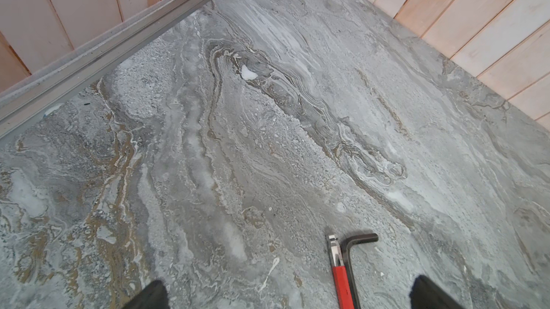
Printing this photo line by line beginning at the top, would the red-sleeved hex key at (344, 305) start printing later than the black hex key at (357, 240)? yes
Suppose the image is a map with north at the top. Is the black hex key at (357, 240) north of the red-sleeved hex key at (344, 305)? yes
